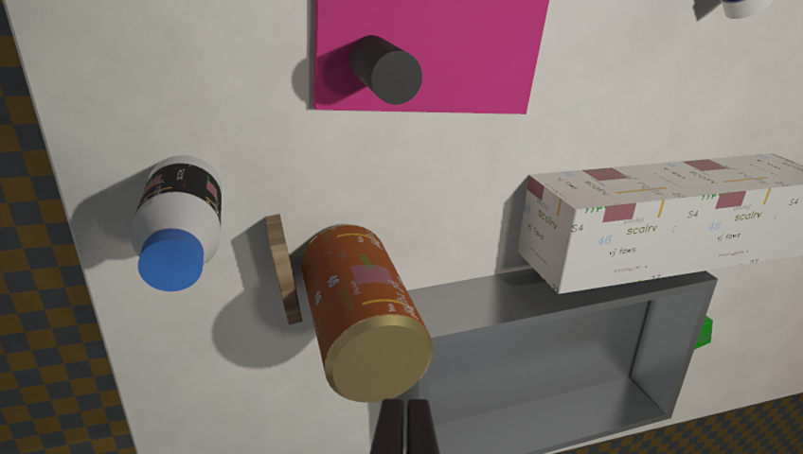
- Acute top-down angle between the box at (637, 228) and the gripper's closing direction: 1 deg
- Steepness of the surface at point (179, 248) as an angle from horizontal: 1 deg
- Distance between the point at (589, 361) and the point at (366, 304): 13.2 in
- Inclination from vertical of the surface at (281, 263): 90 deg
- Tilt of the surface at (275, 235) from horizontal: 90 deg
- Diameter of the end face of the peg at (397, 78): 1.1 in
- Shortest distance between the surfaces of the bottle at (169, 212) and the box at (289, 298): 1.3 in
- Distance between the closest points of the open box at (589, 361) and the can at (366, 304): 1.0 in
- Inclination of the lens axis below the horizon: 58 deg
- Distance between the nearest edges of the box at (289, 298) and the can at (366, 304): 0.3 in
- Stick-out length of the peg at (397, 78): 2.4 in
